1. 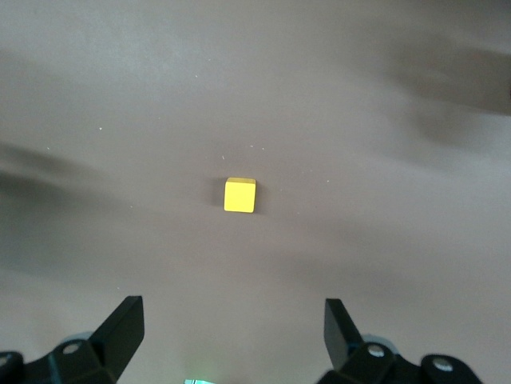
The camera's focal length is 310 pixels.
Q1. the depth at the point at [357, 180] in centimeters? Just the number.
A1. 56.2

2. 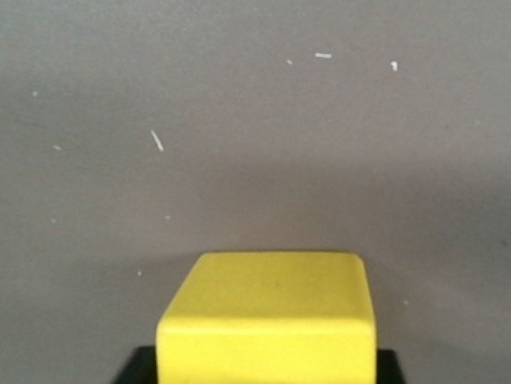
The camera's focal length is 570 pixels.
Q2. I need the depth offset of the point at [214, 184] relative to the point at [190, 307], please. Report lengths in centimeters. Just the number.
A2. 3.4

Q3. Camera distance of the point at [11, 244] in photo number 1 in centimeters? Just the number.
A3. 58.6

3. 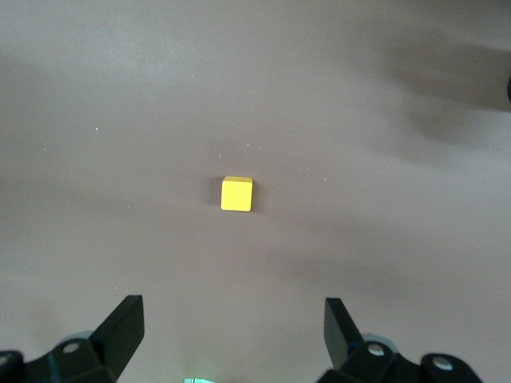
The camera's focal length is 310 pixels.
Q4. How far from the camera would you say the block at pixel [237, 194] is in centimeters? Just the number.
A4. 51.5

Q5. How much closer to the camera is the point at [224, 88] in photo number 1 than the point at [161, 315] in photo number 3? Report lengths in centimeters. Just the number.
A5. 9.6

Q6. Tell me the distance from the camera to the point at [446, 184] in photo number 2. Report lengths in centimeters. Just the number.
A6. 16.4

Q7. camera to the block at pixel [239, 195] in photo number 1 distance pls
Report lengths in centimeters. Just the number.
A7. 51.6

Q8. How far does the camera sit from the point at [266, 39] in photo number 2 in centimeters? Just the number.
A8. 16.0

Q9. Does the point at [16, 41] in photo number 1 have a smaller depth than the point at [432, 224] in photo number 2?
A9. no

